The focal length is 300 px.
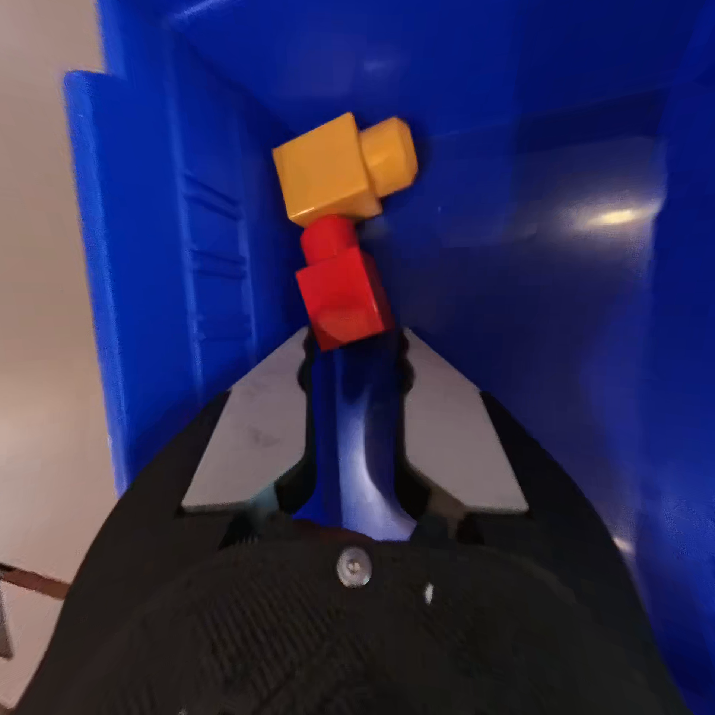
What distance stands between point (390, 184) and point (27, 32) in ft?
0.952

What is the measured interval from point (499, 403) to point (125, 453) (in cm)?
10.9

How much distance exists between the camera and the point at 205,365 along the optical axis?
105 mm

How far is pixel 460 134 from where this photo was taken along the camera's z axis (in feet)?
0.452

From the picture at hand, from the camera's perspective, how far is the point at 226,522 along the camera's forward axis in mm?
60

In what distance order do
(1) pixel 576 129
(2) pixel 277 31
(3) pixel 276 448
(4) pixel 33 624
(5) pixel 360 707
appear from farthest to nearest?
(4) pixel 33 624 > (1) pixel 576 129 > (2) pixel 277 31 > (3) pixel 276 448 > (5) pixel 360 707

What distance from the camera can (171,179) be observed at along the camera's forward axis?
0.308 ft

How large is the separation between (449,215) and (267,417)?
124 mm

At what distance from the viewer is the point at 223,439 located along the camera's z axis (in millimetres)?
77

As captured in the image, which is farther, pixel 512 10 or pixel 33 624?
pixel 33 624

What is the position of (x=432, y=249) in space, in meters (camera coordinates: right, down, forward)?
(0.037, -0.053, 0.147)

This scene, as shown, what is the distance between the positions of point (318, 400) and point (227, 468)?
0.095m

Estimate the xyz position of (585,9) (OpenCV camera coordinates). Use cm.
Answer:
(6.9, -10.6, 9.1)

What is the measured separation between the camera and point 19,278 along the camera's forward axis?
0.781 ft

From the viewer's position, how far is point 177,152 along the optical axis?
95 mm

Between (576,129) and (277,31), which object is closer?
(277,31)

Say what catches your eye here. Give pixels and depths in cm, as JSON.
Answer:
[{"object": "blue bin", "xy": [162, 240], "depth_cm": 9.1}, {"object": "red block", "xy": [342, 299], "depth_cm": 13.0}, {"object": "orange block", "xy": [329, 170], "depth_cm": 12.5}]

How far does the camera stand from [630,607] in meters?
0.049
